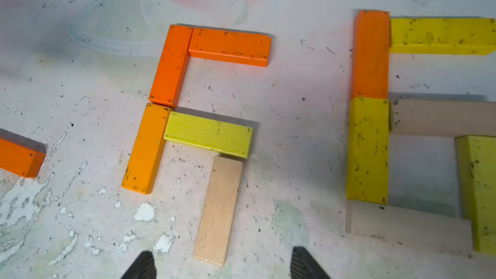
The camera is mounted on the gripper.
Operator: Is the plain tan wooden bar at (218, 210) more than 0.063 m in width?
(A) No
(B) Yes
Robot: (A) No
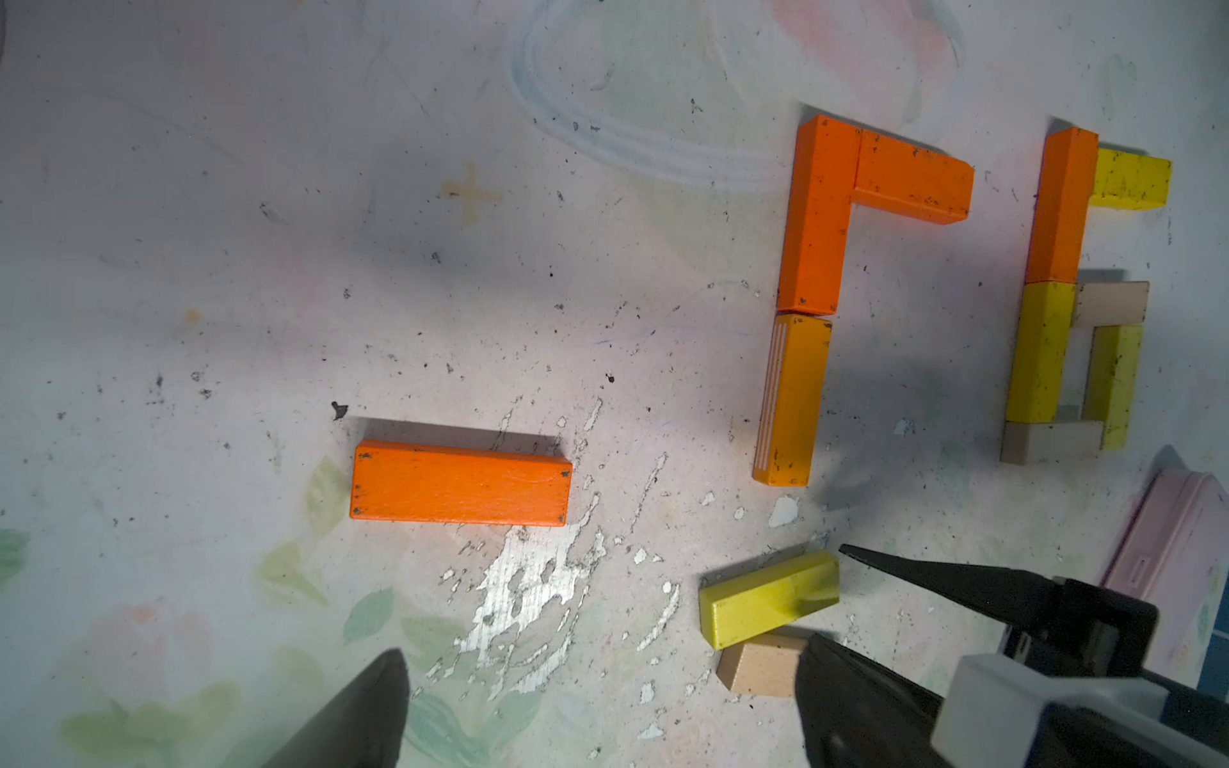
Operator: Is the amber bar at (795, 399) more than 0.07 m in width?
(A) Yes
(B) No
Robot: (B) No
